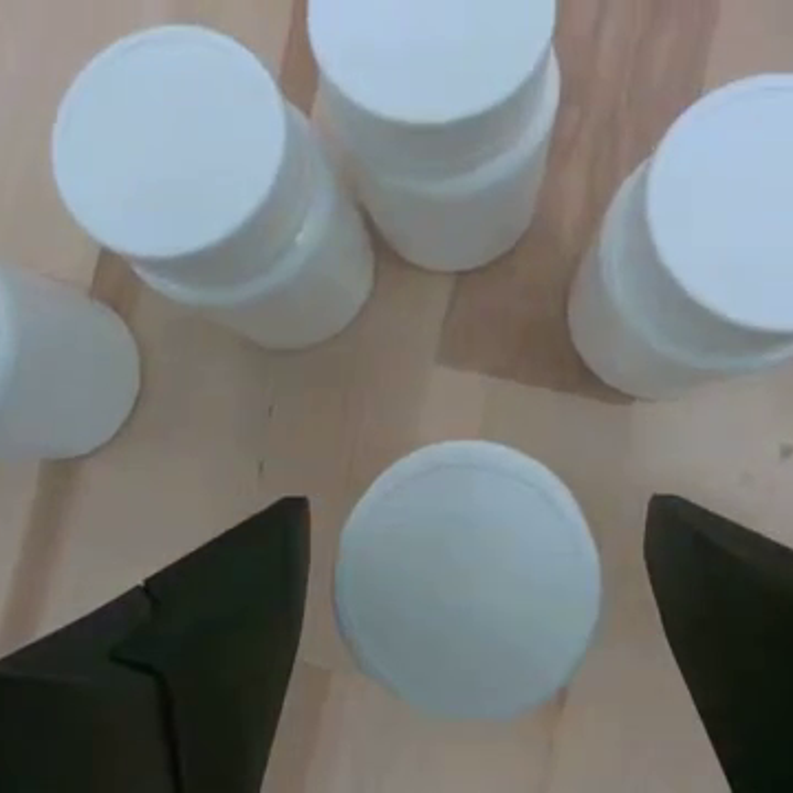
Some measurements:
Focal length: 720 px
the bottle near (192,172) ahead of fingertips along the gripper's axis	1.2 cm.
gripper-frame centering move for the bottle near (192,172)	Left: 4.2 cm, up: 5.0 cm.
